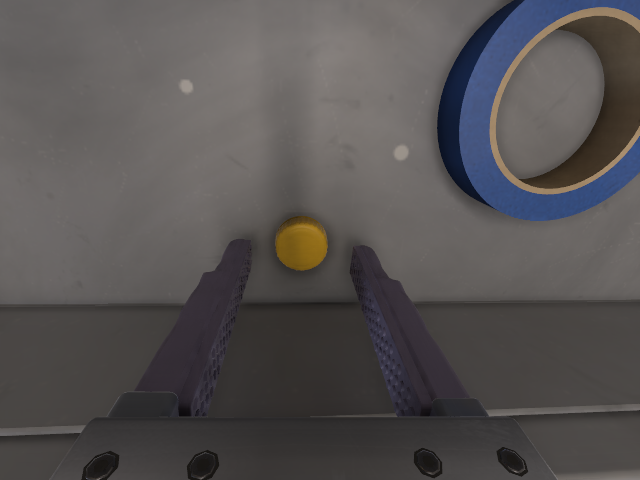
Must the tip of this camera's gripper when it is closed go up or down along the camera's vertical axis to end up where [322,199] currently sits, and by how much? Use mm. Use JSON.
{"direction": "up", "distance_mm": 33}

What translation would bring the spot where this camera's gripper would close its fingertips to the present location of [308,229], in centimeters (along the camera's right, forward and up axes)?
(0.3, 0.7, 1.5)

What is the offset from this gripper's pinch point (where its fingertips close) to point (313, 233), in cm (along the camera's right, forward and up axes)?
(0.6, 0.8, 1.3)

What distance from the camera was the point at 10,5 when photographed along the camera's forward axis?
0.137m

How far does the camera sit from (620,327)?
0.652 ft

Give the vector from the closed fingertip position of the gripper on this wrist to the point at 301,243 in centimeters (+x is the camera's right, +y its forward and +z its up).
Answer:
(-0.1, 1.0, 0.7)

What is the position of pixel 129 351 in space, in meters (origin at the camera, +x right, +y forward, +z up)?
(-0.100, 0.162, -0.059)

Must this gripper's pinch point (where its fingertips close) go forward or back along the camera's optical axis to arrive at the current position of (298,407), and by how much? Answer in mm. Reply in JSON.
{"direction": "back", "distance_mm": 32}

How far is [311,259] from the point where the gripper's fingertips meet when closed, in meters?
0.015

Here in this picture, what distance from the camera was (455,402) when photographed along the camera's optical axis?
0.074m

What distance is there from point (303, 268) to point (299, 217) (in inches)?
1.20

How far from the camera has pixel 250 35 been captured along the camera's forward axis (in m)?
0.148

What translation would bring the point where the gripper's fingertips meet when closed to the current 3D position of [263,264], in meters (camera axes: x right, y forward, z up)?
(-0.026, 0.028, -0.007)

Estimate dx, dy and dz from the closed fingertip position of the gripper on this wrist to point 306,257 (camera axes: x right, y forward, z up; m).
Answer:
(0.002, 0.014, -0.001)

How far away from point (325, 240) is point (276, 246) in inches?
1.12

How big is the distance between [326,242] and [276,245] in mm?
29

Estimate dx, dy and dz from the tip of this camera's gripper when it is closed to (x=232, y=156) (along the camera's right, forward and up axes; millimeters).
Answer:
(-38, 1, 55)

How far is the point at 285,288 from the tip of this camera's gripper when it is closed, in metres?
0.044

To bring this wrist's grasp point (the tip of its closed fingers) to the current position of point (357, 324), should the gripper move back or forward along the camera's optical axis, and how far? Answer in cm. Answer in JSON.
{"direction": "forward", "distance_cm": 2.3}

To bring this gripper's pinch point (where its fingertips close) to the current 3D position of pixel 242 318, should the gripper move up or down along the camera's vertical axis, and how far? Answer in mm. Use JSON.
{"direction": "down", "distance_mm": 40}
